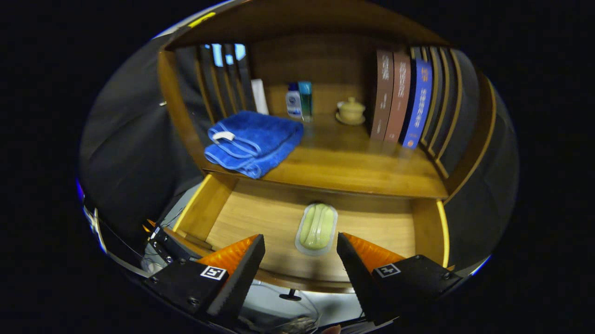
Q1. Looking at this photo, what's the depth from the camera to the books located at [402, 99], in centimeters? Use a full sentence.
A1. Seen from the camera, the books located at [402, 99] lies at a depth of 23.9 centimeters.

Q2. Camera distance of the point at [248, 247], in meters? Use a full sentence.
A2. The estimated depth of the point at [248, 247] from the camera is 0.107 meters.

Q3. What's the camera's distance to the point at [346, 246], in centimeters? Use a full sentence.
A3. From where the picture was taken, the point at [346, 246] is about 11.3 centimeters away.

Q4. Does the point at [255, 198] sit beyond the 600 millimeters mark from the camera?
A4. nope

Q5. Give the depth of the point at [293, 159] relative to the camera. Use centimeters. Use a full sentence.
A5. Along the camera's viewing axis, the point at [293, 159] is 30.3 centimeters out.

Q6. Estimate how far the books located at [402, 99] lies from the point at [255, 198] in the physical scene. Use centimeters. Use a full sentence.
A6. The distance from the point at [255, 198] to the books located at [402, 99] is 44.9 centimeters.

